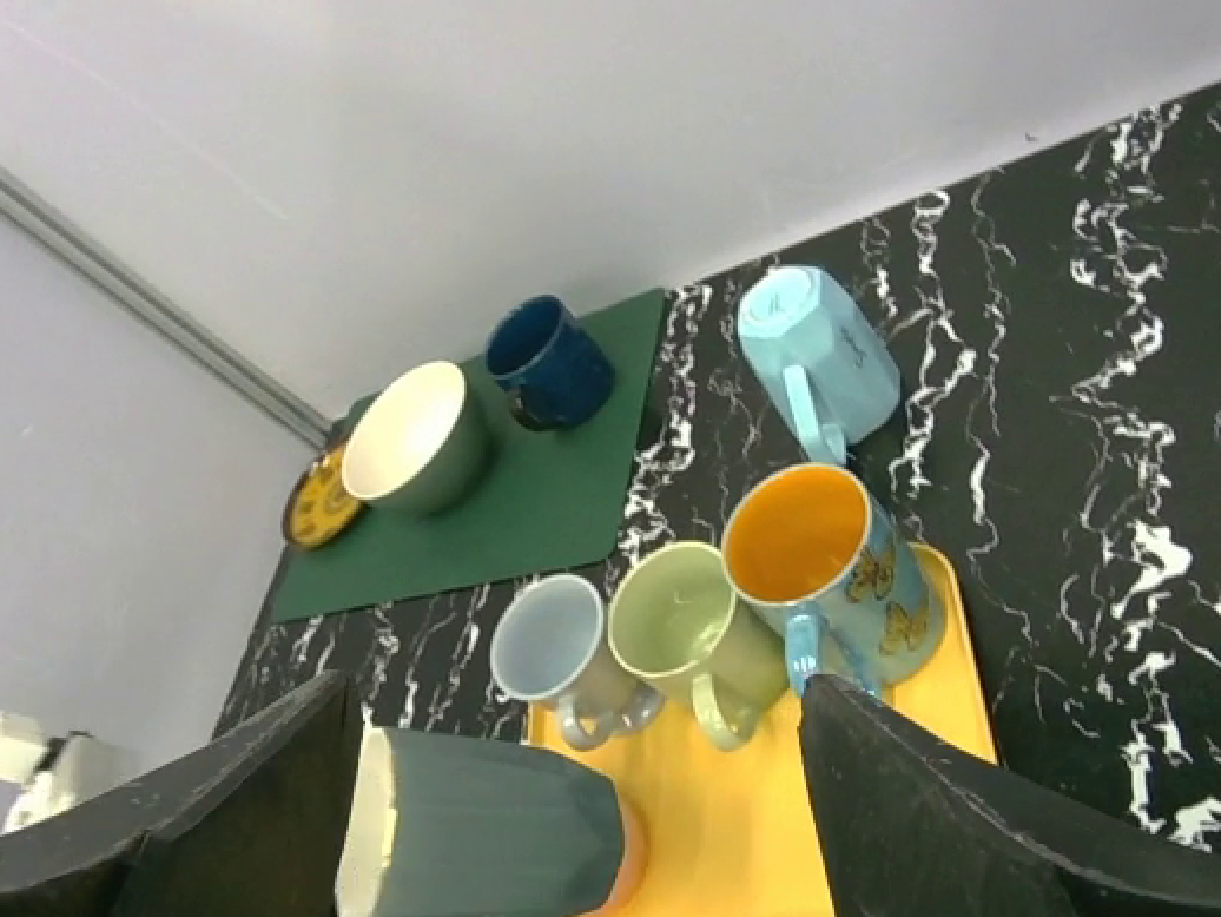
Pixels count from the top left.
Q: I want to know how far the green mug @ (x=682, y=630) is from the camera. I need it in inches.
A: The green mug @ (x=682, y=630) sits about 23.5 inches away.
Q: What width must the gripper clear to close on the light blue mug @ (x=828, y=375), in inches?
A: 2.9 inches, roughly.
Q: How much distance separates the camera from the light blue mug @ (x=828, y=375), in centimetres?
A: It's about 58.7 centimetres away.
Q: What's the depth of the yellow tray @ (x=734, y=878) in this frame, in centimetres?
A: Roughly 52.4 centimetres from the viewpoint.
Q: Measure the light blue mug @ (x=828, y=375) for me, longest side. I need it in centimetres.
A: Estimated 12.5 centimetres.
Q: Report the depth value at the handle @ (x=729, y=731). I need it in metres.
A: 0.495 metres or so.
